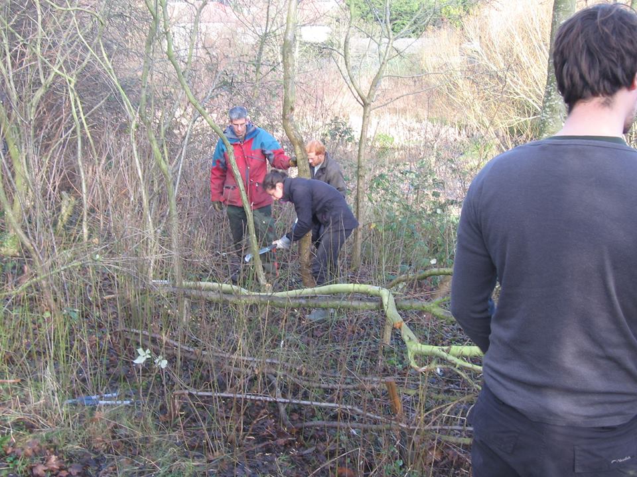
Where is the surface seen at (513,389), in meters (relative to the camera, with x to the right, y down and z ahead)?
(0.45, 0.35, 1.39)

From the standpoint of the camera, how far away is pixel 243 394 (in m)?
3.43

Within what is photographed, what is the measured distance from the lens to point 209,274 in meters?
4.27

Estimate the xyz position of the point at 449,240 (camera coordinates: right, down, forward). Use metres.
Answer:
(1.31, 0.02, 6.01)

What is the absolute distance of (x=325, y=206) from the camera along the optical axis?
211 inches

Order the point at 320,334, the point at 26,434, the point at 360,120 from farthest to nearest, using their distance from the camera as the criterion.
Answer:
the point at 360,120, the point at 320,334, the point at 26,434

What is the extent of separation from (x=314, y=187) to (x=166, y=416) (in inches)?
97.4

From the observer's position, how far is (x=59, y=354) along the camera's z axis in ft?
11.8

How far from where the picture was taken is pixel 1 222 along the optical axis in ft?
16.1

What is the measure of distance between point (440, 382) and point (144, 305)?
2.02m

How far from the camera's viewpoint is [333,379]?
3.70 meters

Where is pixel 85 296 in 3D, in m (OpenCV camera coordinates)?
(-1.57, 0.39, 4.05)

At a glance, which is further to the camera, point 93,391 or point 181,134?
point 181,134

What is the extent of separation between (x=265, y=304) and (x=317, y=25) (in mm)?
6574

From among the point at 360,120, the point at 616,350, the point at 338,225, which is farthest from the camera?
the point at 360,120

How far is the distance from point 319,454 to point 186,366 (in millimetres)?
1095

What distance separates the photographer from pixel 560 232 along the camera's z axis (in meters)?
1.27

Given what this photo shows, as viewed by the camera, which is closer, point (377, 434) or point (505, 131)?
point (377, 434)

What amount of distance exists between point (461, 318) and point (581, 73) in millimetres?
662

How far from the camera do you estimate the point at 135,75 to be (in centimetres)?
786

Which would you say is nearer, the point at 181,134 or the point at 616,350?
the point at 616,350

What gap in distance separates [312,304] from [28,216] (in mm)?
2162

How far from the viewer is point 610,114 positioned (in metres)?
1.28
